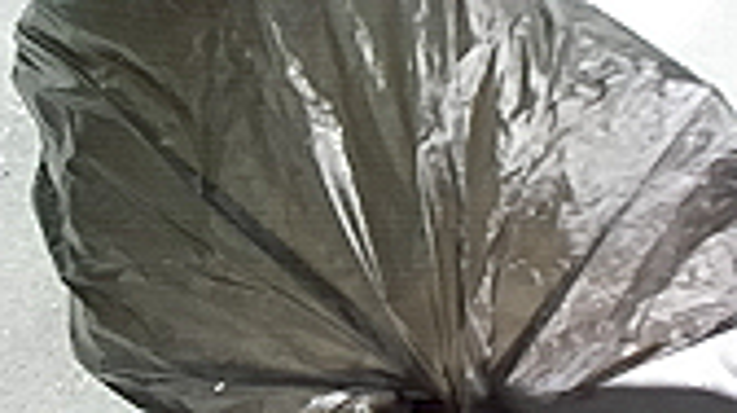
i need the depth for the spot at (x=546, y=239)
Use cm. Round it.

It's 13 cm away.

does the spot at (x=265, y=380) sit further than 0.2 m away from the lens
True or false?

False.

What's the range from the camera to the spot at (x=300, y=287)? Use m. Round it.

Somewhere near 0.13 m.

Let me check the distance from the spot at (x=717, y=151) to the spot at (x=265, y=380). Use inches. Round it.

The distance is about 7 in.

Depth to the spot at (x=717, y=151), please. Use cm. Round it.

Close to 13 cm.

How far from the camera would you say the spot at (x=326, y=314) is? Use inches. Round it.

5 in, roughly.

